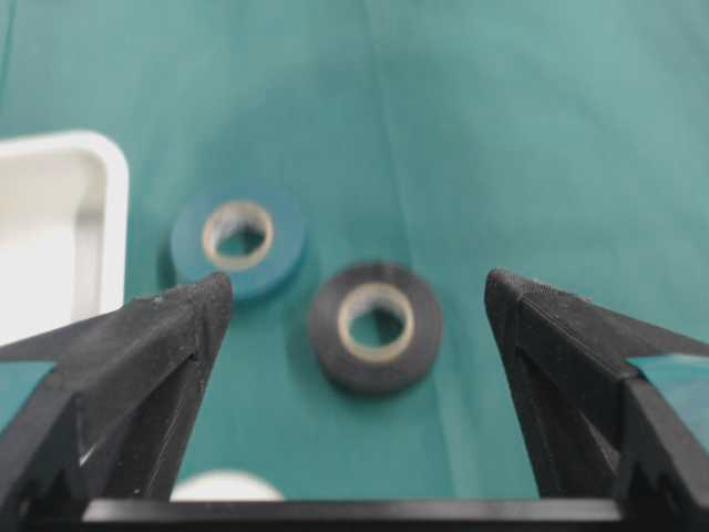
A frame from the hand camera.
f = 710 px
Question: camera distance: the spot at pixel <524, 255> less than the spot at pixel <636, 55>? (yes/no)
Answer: Yes

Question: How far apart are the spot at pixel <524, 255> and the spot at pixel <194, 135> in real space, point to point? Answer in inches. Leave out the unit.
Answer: 8.3

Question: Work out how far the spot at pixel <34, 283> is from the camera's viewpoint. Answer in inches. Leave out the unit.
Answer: 15.4

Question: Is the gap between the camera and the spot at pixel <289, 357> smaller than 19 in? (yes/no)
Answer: Yes

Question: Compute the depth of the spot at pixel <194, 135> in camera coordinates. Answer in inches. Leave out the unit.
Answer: 17.1

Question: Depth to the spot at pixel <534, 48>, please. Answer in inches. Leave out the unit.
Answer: 18.0

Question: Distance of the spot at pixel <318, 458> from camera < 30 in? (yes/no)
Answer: Yes

